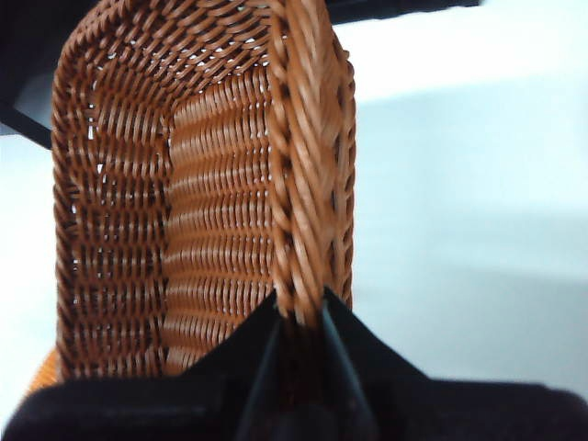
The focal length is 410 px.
Seen from the camera, of point column 284, row 122 and point column 333, row 38 the further one is point column 333, row 38.
Seen from the camera, of point column 471, row 265 and point column 119, row 360 the further one is point column 471, row 265.
Seen from the camera, of point column 515, row 301 and point column 201, row 50 the further one is point column 515, row 301.
Point column 515, row 301 and point column 284, row 122 sit about 23.2 cm from each other.
Point column 568, row 338 lies at a distance from point column 119, row 360 of about 26.8 cm.
As the crow flies, point column 201, row 50 to point column 333, row 38 is 11.0 cm.
The image puts point column 568, row 338 at a depth of 25.5 cm.
